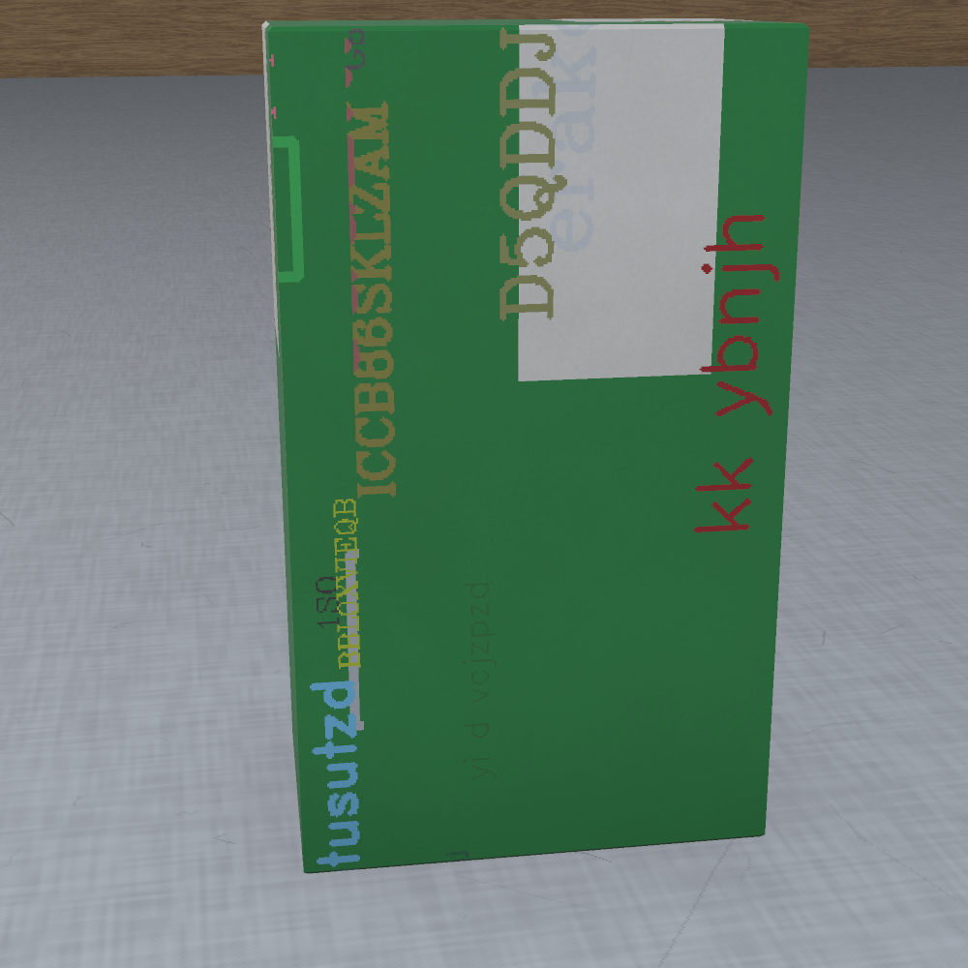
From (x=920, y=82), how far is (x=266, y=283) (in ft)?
7.607

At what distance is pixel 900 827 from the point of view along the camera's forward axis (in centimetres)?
32.1

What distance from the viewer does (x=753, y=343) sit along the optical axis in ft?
0.937

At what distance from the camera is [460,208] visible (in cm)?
27.1

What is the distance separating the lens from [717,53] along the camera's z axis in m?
0.269

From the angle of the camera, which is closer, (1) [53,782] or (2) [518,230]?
(2) [518,230]

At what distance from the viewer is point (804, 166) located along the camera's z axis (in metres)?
1.535

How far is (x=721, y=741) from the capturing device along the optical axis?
0.309 metres

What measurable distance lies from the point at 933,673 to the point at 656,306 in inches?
6.28

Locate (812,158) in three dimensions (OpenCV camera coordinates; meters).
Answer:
(0.336, -0.333, 1.615)

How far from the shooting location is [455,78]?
0.866ft

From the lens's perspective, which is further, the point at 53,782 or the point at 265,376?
the point at 265,376

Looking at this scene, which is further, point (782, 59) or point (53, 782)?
point (53, 782)

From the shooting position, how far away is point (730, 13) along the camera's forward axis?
3471 mm

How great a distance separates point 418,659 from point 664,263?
85 millimetres

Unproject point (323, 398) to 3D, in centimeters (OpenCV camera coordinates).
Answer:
(-2.8, -1.5, 27.7)
